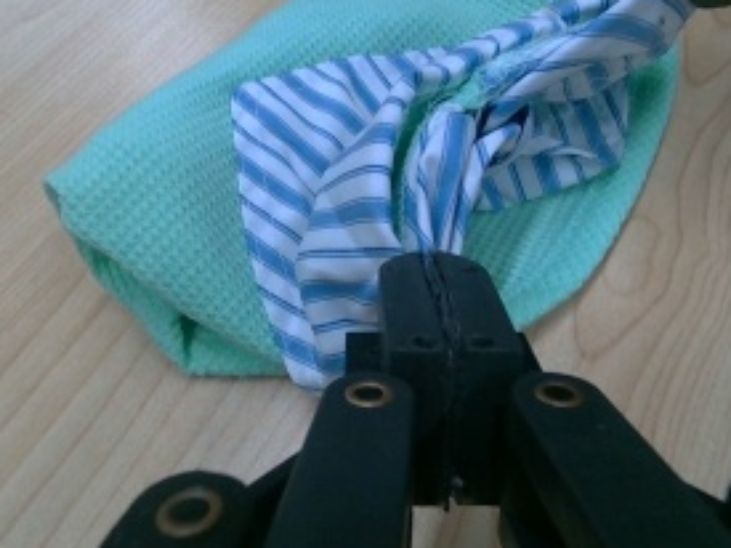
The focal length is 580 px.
Give me the depth of pixel (455,392). I need it in metres.
about 0.078 meters
Determine whether the blue-and-white striped cloth at pixel (336,200) is positioned at a distance of less than 0.061 meters from the camera.
no
How far off is pixel (612,49) from whoever took this picture (metres)?
about 0.116 meters
Estimate how far from the lens the green waffle-weave cloth at pixel (203,176) is. I need it in metres.
about 0.128 meters
